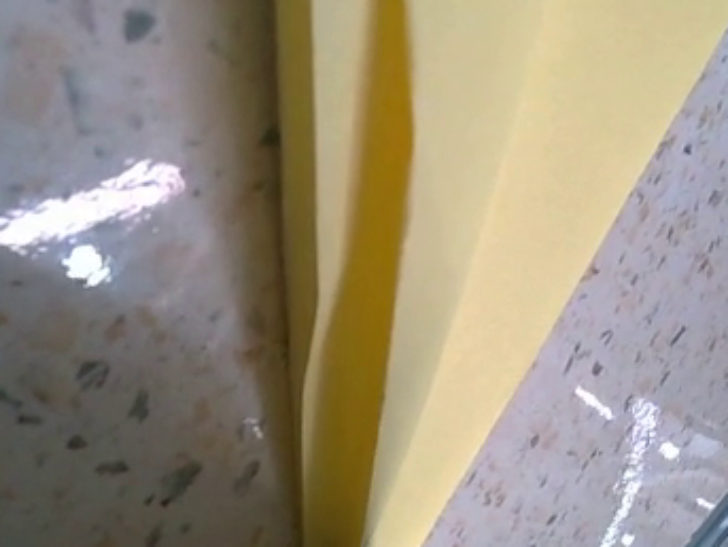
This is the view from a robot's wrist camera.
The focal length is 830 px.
How far does the surface at (688, 306) sit from the paper located at (514, 109)? No need to be exact.

4 inches

Depth reading at the paper located at (514, 109)? No need to be exact.

3 inches

In this picture, how far from the camera is the surface at (383, 325)? No need to be exact.

3 inches

Which is at a greater distance from the camera, the surface at (542, 300) or the surface at (349, 469)?

The surface at (542, 300)

Can you estimate how far the surface at (410, 20) is from the surface at (383, 325)? No need to be exact.

1 inch

